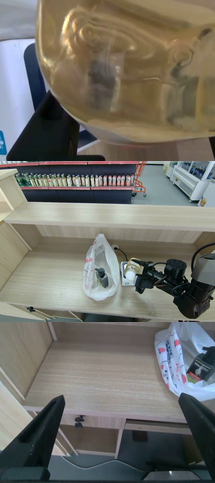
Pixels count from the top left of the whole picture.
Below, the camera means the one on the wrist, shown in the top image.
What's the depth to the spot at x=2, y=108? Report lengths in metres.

0.128 metres

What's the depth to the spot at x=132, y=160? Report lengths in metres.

0.289 metres

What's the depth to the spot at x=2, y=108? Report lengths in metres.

0.127 metres

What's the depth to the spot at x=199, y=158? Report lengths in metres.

0.366 metres

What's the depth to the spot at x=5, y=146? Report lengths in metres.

0.134 metres

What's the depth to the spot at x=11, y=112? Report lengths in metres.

0.123 metres

